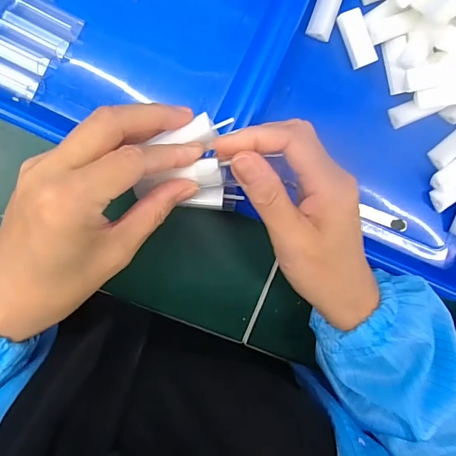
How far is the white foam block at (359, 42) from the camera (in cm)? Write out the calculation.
Edges: (346, 11), (366, 66)
True size ~ 4.8 cm
Size in pixels = sqrt((366 - 346)**2 + (66 - 11)**2) = 59 px
Focal length ~ 390 px
Distance = focal length * true size / size in pixels = 390 * 4.8 / 59 = 31.7 cm
